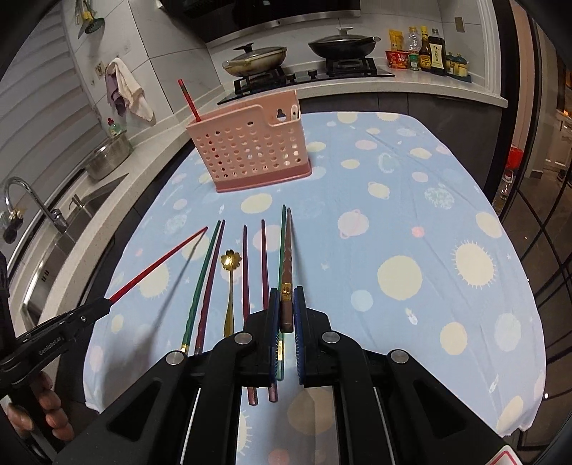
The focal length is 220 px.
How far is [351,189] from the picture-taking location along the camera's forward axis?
323 millimetres

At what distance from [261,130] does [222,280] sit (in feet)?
0.737

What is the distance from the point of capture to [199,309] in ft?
0.813

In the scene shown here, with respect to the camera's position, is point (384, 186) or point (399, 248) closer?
point (399, 248)

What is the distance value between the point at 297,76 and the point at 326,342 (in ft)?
3.543

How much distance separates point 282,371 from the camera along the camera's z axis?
0.178 meters

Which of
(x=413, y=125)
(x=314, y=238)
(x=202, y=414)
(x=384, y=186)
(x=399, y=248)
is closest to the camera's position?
(x=202, y=414)

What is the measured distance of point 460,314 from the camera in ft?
0.552

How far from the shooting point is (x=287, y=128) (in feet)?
1.007

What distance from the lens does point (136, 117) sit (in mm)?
738

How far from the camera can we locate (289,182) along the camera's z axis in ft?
1.213

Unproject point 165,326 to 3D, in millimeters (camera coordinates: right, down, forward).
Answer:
(-157, 112, 240)

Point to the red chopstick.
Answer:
(137, 278)

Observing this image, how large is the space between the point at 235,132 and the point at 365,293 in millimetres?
290

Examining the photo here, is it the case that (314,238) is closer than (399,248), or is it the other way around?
(399,248)

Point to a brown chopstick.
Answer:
(288,258)

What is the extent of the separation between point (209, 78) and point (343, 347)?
1422 millimetres

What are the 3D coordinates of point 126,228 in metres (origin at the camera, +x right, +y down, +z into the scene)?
(-0.395, -0.029, 0.437)

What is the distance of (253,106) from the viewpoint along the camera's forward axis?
27.5cm
